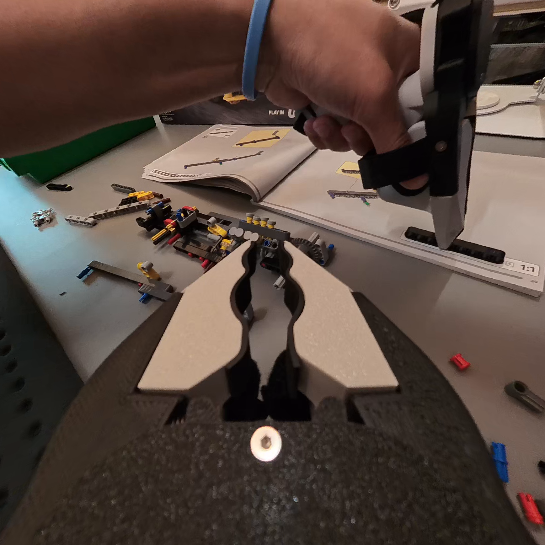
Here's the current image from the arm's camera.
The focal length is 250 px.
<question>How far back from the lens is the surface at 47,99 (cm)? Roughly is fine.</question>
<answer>16 centimeters</answer>
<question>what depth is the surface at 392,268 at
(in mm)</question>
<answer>215 millimeters</answer>
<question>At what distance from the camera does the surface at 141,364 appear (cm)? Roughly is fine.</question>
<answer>7 centimeters</answer>
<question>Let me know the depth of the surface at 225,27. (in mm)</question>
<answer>144 millimeters</answer>
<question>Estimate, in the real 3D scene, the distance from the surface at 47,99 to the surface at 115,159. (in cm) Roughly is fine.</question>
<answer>38 centimeters</answer>
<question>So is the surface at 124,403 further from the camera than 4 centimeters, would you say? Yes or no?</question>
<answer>yes</answer>
